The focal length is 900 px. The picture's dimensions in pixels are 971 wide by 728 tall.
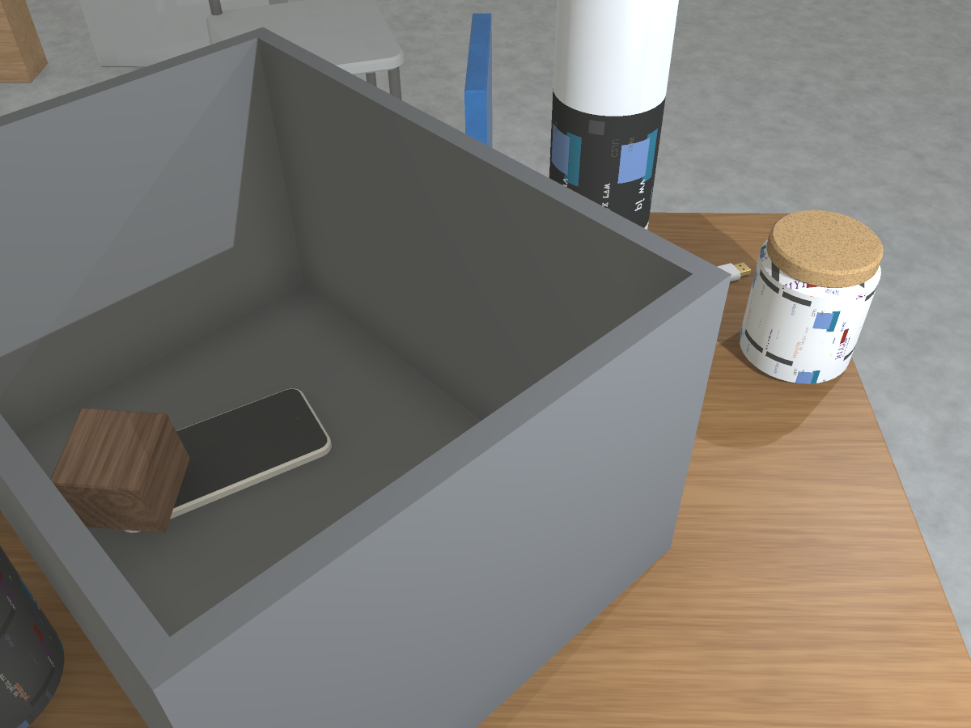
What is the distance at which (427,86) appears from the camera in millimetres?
2997

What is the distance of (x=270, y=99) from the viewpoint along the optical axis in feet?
2.148

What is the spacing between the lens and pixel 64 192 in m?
0.583

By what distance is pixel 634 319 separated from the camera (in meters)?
0.401

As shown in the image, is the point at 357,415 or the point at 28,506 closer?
the point at 28,506

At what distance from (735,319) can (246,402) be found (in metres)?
0.395

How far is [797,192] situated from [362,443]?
216.9cm

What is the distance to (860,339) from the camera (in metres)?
2.056

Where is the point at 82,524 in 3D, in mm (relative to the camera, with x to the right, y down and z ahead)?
(-144, 58, 321)

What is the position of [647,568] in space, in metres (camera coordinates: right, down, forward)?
(0.102, 0.128, 0.562)

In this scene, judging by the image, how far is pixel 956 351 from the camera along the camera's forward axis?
2.023m

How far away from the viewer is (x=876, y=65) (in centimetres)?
308.2

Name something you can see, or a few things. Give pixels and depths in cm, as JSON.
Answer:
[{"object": "cube", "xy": [122, 469], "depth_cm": 53.9}, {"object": "phone", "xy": [248, 447], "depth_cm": 62.5}]

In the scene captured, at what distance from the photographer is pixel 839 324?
0.635 m

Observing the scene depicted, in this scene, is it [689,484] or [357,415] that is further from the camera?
[357,415]

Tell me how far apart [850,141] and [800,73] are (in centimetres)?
46.0

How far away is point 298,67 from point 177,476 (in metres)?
0.284

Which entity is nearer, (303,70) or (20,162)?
(20,162)
